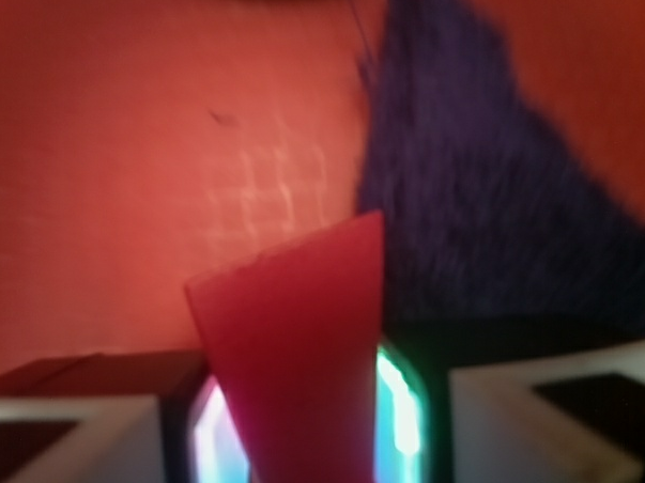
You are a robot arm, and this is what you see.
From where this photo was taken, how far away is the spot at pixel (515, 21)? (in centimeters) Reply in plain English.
Maybe 8.9 cm.
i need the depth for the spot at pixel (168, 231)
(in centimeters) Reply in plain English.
It's 8.1 cm away.
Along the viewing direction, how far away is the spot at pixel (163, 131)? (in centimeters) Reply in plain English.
Maybe 8.4 cm.
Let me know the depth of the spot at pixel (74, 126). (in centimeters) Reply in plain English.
Around 8.3 cm.
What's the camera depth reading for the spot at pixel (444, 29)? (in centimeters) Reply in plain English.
Somewhere near 8.8 cm.
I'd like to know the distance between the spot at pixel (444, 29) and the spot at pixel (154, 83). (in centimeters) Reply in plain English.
It's about 7.4 cm.
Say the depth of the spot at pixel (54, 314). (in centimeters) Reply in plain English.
Approximately 7.9 cm.
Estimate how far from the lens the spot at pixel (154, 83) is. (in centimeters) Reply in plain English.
8.5 cm from the camera.
